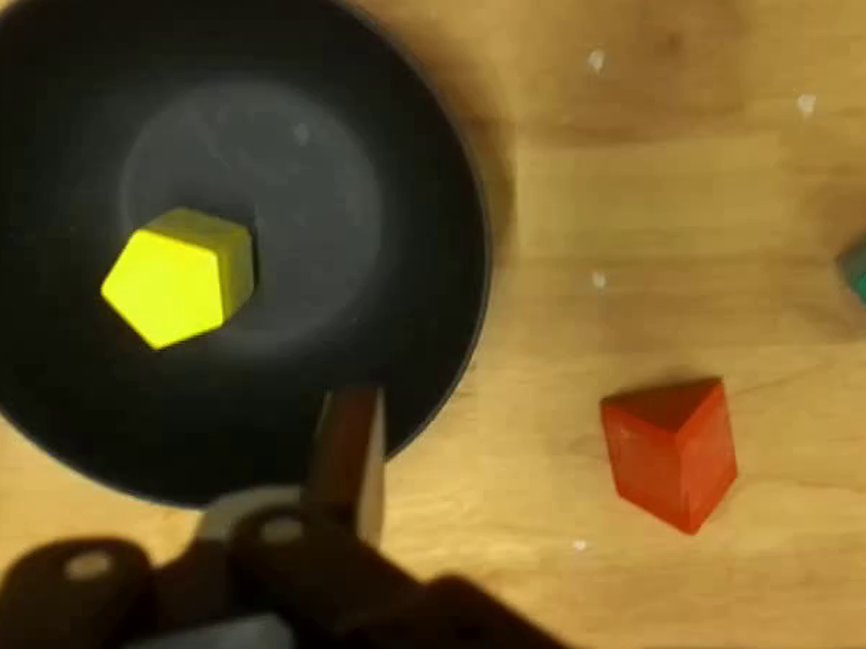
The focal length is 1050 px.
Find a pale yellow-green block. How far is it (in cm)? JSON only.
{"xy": [179, 281], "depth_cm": 33.0}
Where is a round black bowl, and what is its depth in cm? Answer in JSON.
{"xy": [179, 83], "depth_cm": 35.2}
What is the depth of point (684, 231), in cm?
37.0
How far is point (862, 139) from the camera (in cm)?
36.0
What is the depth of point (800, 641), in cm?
41.8
